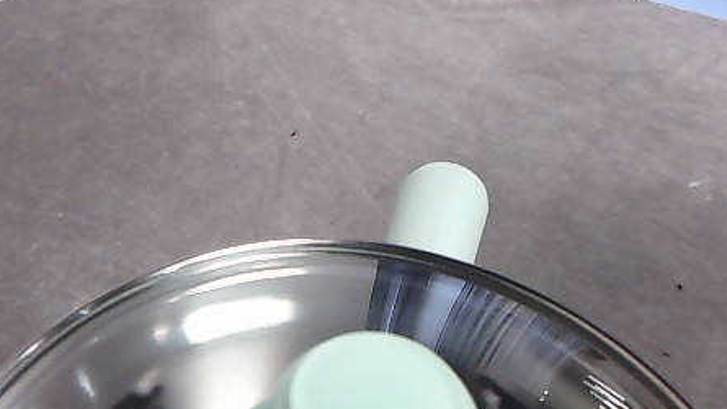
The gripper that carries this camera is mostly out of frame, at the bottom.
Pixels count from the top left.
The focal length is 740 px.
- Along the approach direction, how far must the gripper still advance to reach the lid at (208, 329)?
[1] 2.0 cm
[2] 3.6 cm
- 2
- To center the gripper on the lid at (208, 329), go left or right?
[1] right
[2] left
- 2
